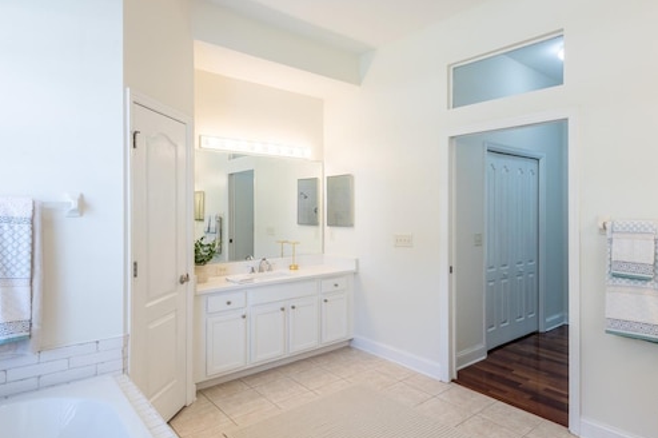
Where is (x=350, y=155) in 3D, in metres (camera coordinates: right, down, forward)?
(0.23, -0.67, 4.25)

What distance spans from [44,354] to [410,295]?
109 inches

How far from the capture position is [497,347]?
13.5ft

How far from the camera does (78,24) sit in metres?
2.08

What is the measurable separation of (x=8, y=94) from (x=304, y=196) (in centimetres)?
280

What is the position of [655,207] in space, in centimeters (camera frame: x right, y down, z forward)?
(183, -6, 221)

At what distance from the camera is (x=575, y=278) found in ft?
8.26

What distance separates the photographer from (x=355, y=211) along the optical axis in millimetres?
4202

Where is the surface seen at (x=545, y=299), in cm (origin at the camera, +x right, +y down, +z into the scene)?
(257, 97, 464)

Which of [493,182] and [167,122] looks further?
[493,182]

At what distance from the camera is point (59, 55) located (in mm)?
2024

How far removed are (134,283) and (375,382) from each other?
211 cm

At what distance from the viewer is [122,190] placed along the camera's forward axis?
2.19 metres

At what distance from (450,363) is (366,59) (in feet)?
9.84

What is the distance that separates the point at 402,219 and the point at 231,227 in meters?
1.61

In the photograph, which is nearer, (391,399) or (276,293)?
(391,399)

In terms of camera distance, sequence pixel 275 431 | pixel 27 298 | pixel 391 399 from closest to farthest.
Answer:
pixel 27 298 → pixel 275 431 → pixel 391 399

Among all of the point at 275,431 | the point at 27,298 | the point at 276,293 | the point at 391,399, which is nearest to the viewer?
the point at 27,298

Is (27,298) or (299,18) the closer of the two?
(27,298)

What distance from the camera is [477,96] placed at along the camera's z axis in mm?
3328

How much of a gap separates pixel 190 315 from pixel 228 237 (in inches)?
37.8

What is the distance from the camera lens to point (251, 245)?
154 inches

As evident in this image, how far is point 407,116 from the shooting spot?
3.66 m
